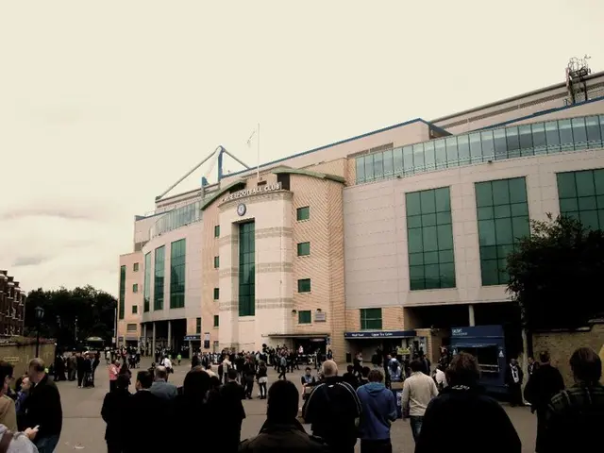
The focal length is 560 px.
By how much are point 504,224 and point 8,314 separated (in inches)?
2464

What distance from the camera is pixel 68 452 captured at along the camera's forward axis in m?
11.9

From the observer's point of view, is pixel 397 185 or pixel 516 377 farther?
pixel 397 185

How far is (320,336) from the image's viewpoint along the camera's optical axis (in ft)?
164

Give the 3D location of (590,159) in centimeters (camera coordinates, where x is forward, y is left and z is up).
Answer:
(4234, -2188, 505)

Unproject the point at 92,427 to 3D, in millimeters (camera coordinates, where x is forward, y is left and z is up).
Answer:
(15359, 5754, -5546)

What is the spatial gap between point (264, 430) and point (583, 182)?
4450cm

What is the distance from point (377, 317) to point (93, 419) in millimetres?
34805

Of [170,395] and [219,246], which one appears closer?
[170,395]

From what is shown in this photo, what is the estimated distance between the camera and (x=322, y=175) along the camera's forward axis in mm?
51844

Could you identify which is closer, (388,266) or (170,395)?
(170,395)

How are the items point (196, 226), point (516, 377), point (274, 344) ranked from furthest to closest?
point (196, 226)
point (274, 344)
point (516, 377)

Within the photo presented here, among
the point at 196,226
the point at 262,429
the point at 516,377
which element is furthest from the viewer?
the point at 196,226

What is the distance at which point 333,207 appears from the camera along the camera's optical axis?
2053 inches

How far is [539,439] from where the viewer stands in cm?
852

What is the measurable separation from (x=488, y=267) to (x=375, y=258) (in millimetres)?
9970

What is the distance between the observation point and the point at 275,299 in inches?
2064

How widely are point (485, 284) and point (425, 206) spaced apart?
8.28m

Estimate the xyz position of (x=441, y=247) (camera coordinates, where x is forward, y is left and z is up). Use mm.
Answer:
(46781, -11671, -1780)

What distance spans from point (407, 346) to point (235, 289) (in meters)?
19.0

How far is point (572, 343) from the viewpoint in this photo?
20500mm

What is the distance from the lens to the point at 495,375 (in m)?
19.6

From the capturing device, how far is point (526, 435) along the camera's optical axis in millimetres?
12828
